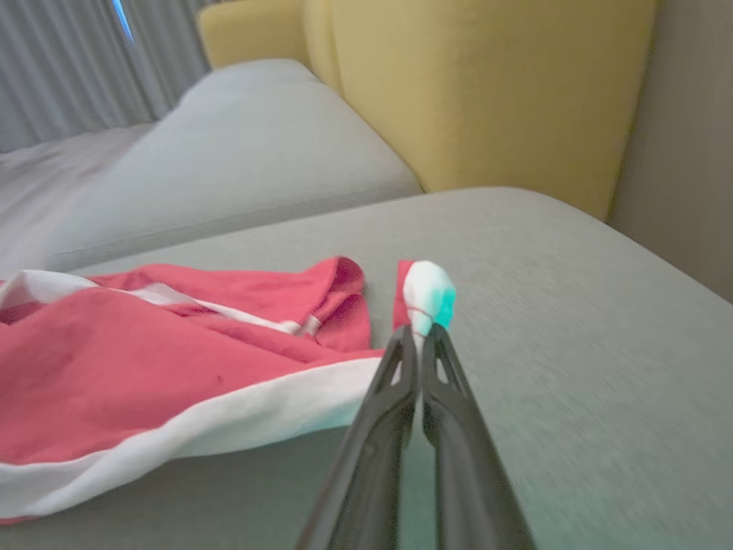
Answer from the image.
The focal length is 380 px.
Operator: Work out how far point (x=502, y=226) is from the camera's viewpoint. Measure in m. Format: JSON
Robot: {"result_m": 0.344}
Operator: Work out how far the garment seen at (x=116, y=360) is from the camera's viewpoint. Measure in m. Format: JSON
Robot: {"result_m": 0.166}
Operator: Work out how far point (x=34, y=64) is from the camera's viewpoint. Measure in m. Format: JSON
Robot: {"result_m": 2.914}
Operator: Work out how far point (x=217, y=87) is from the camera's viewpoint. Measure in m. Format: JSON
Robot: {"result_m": 1.596}
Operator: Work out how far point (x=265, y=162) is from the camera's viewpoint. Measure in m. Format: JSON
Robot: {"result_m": 0.638}
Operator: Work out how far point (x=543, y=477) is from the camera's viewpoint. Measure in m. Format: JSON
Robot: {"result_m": 0.153}
